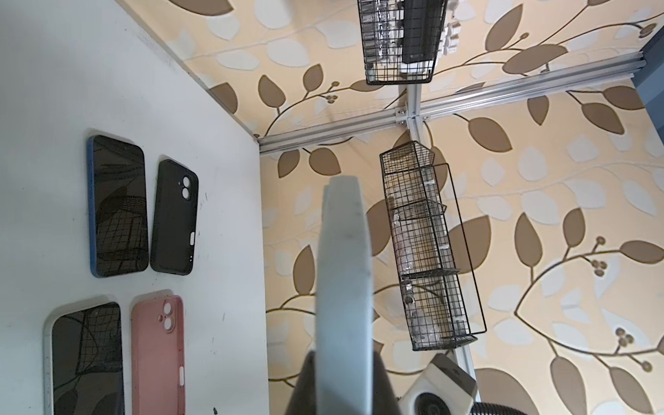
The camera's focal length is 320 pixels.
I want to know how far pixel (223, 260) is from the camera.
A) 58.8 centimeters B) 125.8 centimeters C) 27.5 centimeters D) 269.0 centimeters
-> A) 58.8 centimeters
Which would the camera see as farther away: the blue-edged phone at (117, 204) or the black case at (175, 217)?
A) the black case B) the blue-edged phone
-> A) the black case
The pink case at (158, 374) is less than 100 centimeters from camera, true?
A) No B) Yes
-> B) Yes
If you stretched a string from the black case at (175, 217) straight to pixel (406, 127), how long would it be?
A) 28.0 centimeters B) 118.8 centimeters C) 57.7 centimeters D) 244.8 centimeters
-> C) 57.7 centimeters
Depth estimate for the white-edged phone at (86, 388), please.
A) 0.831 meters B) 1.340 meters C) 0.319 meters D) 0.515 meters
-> C) 0.319 meters
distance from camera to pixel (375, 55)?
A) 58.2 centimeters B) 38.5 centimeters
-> B) 38.5 centimeters
